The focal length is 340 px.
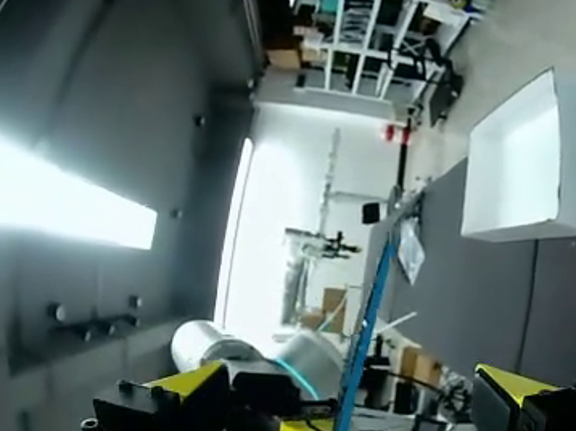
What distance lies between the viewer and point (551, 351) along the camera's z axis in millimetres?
441

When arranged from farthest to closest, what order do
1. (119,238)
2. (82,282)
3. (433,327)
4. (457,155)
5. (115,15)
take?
1. (457,155)
2. (82,282)
3. (115,15)
4. (119,238)
5. (433,327)

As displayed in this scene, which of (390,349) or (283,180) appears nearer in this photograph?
(390,349)

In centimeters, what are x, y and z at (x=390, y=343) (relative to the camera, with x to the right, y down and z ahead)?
(124.8, 160.1, 391.4)

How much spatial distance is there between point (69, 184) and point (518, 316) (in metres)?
1.895

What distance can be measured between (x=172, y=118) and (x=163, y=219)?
1281 mm

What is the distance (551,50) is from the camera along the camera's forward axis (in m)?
1.476

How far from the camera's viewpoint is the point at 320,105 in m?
4.962

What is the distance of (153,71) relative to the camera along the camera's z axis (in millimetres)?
3247

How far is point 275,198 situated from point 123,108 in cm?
256.5

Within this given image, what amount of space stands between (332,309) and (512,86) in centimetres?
337.8

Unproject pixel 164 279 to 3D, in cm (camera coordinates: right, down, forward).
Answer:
(-173.1, 82.7, 446.5)

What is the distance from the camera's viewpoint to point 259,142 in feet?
16.686

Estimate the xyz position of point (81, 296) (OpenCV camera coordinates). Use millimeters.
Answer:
(-1985, 680, 2720)

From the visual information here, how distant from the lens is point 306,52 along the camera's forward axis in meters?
4.463

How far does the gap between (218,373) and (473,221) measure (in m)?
0.797

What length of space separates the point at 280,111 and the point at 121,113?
2719 mm

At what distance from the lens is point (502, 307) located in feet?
2.143

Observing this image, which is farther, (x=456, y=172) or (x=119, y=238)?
(x=119, y=238)

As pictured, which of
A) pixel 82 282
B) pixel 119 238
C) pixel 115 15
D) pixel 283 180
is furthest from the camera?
pixel 283 180

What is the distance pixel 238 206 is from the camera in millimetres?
4922

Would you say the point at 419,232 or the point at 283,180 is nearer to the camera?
the point at 419,232

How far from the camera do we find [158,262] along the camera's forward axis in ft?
13.983
